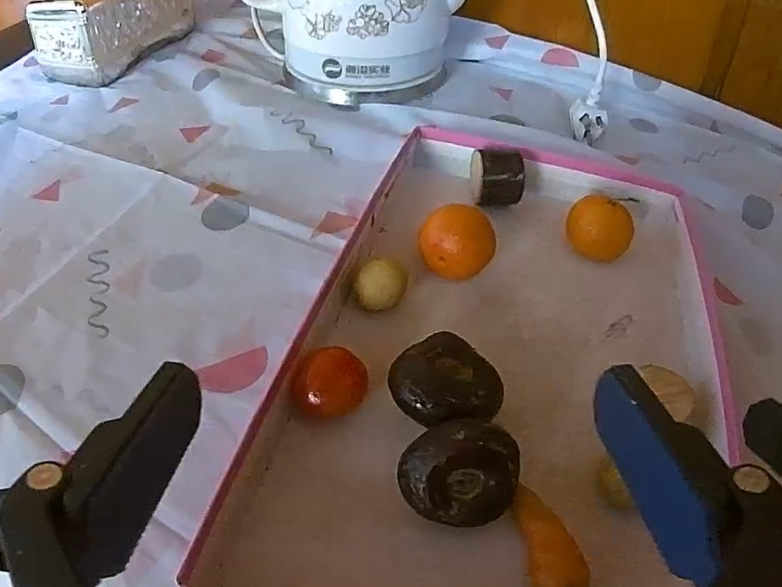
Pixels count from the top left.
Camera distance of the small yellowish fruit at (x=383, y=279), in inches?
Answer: 9.5 inches.
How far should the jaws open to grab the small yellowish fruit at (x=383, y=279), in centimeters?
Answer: Approximately 2.5 centimeters.
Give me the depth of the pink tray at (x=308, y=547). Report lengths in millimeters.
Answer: The pink tray at (x=308, y=547) sits about 160 millimeters away.
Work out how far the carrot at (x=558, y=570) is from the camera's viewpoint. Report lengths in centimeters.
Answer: Around 14.0 centimeters.
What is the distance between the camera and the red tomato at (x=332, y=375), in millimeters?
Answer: Looks like 195 millimeters.
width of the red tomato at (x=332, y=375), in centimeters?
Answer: Best guess: 3.0 centimeters.
